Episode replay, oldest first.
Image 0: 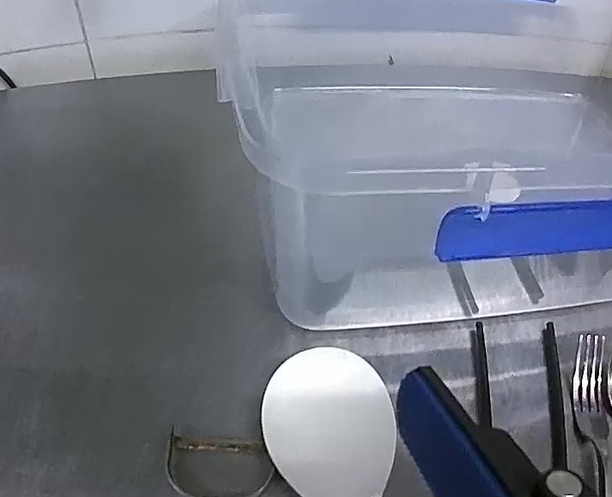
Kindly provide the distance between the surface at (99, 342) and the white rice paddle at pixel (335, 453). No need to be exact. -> Close to 6 inches.
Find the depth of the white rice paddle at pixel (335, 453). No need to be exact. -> Around 10 inches.
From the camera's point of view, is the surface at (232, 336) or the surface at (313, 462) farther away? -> The surface at (232, 336) is further.
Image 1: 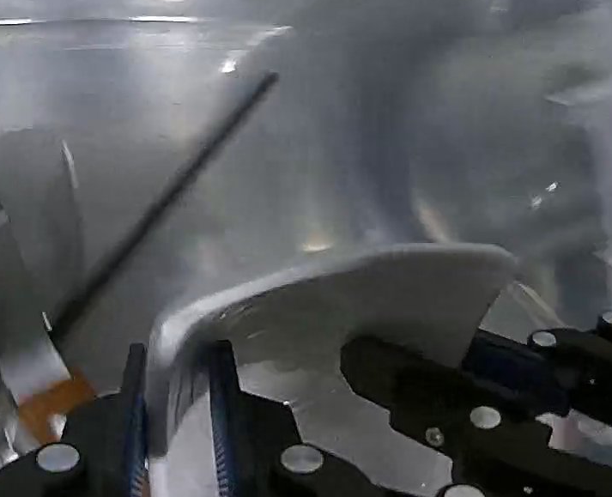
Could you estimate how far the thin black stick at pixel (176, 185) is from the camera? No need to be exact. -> It's about 7 inches away.
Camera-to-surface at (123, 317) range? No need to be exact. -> I'd say 6 inches.
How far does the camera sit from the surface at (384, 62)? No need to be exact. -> I'd estimate 9 inches.
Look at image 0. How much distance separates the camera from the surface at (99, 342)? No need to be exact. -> Its depth is about 12 inches.
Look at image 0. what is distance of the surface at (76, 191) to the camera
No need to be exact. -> The depth is 15 inches.
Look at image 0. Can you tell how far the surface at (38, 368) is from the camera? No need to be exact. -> Roughly 11 inches from the viewpoint.
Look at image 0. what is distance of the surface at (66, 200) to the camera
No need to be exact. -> That's 15 inches.
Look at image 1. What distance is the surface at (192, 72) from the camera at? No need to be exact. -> It's 7 inches away.
